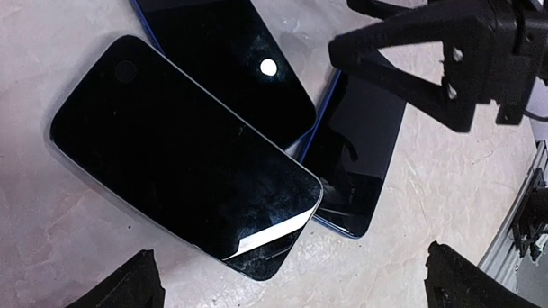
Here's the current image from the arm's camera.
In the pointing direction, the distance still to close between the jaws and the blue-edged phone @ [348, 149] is 11.9 centimeters.
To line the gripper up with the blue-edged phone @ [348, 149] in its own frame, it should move 4.0 centimeters right and 3.1 centimeters down.
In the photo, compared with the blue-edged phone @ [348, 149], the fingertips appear lower.
